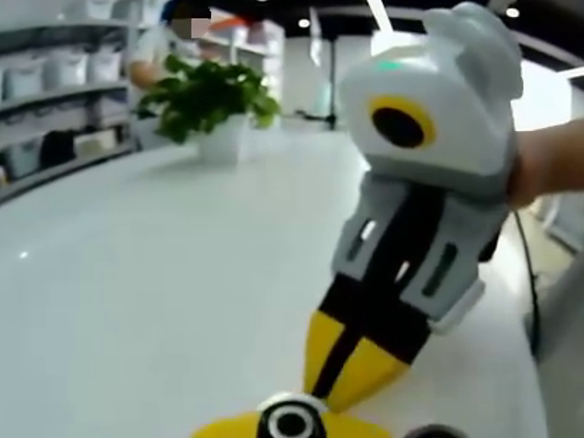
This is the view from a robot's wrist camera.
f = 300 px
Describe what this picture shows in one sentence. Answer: A hand holds a grey and white gripper with yellow and black tips over a white table, with a leafy green plant in a white pot, a person and shelves of containers in the background.
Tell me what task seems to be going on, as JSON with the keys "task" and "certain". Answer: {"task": "a person is holding a hand-held gripper over a white table, with its tips near a yellow and black part at the bottom of the view", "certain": false}
Which object lies further away from the lens, the spot at (290, 424) or point (116, 111)? Answer: That's point (116, 111).
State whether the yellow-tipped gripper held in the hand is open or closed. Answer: It looks closed.
